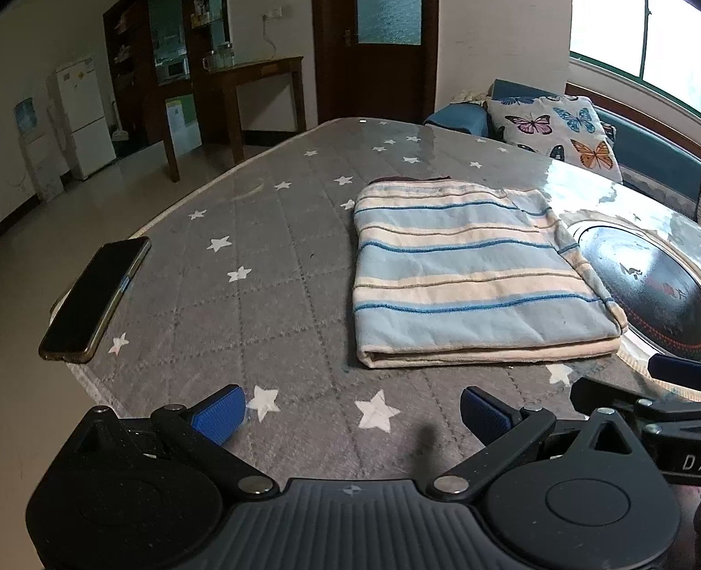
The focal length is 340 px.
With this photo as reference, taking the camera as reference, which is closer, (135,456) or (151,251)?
(135,456)

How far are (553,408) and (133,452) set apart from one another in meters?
0.211

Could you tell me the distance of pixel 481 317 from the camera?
0.671 ft

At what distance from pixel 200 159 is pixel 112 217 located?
37.36 inches

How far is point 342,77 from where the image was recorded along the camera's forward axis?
214.7cm

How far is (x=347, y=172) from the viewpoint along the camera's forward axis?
0.432 metres

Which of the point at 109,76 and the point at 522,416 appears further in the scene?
the point at 109,76

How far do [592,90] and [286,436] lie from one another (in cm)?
251.2

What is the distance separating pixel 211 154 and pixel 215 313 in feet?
9.547

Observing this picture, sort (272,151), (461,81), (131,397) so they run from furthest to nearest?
(461,81)
(272,151)
(131,397)

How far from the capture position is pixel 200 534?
0.132 ft

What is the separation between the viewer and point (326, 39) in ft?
6.133

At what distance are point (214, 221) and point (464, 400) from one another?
0.318 meters

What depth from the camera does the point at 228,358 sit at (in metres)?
0.209

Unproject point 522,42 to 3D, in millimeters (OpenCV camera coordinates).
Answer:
(948, -1381, 1331)

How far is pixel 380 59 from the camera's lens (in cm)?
193.7

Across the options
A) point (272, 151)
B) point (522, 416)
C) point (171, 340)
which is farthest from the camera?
point (272, 151)

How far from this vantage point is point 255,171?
1.492 ft

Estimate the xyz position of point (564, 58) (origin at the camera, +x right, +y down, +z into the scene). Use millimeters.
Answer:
(1179, -1294, 1268)

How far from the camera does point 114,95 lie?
2.897 m

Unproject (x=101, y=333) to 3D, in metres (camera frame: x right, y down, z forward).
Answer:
(-0.209, 0.036, 0.224)

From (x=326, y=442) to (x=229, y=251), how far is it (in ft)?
0.677

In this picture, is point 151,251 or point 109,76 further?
point 109,76
